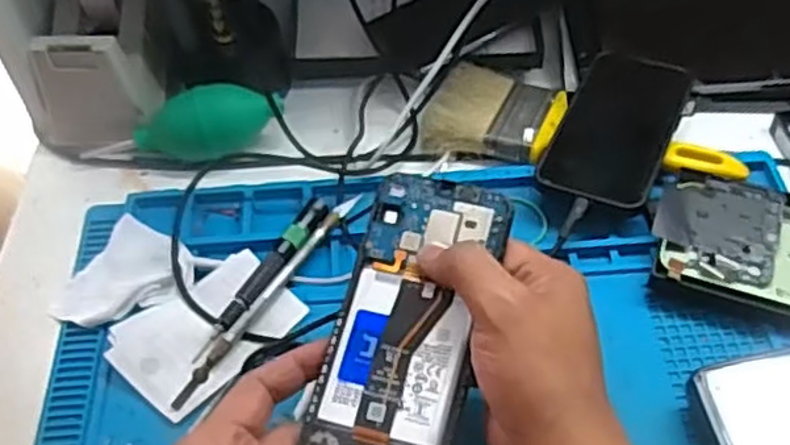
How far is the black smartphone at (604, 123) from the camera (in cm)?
55.8
